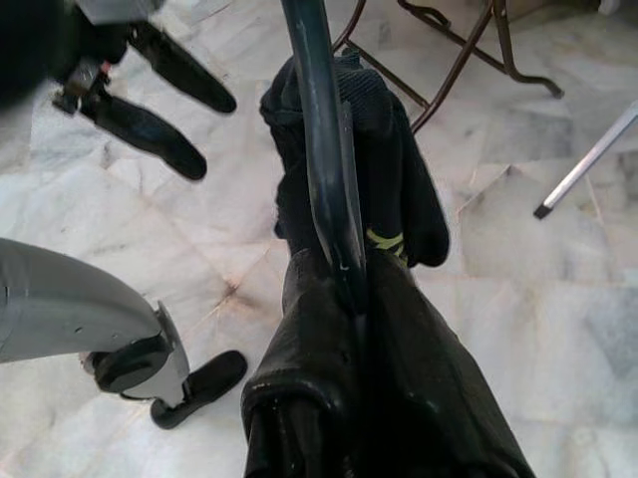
### Camera distance of pixel [201, 92]? Roughly is fine.
28 cm

### how far is it pixel [114, 453] to pixel [237, 446]
Roughly is fine.
23 cm

### distance pixel [270, 269] and pixel [201, 92]
Roughly is fine.
65 cm

### Pixel [362, 257] or pixel [270, 269]: which one is farther away from the camera?
Pixel [270, 269]

